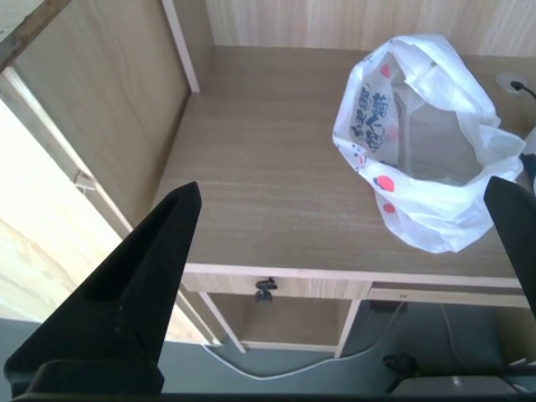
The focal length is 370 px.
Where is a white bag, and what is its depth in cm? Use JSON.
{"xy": [422, 143], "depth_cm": 59.2}
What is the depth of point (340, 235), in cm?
50.1
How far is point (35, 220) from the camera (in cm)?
49.8
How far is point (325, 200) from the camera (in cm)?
53.2
